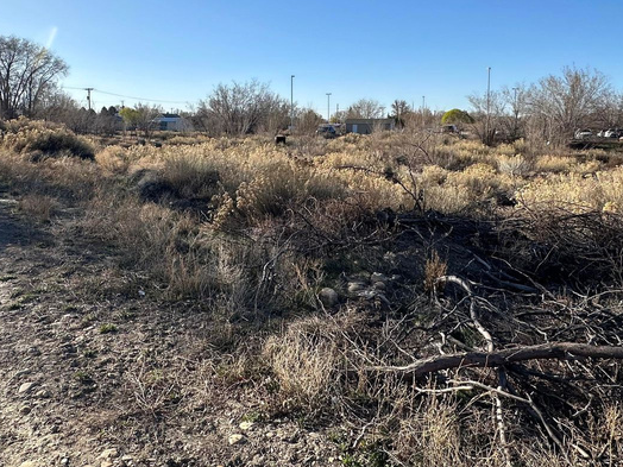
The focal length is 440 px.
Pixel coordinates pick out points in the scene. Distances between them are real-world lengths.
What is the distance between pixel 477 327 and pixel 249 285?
2047 mm

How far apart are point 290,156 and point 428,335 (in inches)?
318

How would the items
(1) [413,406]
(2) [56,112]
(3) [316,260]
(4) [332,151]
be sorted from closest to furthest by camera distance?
(1) [413,406] → (3) [316,260] → (4) [332,151] → (2) [56,112]

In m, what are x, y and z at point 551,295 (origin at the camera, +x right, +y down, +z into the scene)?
(2.00, 0.47, 4.08)

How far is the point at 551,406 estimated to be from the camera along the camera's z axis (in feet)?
8.68

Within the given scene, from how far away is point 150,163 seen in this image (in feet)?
35.9

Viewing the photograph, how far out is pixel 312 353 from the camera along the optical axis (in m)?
3.12

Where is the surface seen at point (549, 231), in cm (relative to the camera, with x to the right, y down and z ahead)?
(244, -9, 488)

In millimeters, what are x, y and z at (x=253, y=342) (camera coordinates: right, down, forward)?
(-457, 777, 3458)

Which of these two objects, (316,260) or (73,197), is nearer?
(316,260)

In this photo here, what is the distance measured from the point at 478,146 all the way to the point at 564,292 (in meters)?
15.9

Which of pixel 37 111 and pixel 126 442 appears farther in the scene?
pixel 37 111

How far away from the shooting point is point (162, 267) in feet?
15.4

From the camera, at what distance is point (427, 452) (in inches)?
92.2

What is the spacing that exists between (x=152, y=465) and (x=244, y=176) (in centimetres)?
601

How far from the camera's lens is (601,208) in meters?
5.61

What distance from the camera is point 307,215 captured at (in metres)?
5.58

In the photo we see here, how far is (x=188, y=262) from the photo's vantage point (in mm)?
4830

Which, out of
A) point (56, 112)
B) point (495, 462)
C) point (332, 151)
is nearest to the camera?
point (495, 462)

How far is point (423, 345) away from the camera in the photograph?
3.34 metres

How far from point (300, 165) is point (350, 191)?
2.24 m

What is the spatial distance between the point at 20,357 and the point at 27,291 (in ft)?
4.36

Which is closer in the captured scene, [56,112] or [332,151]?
[332,151]
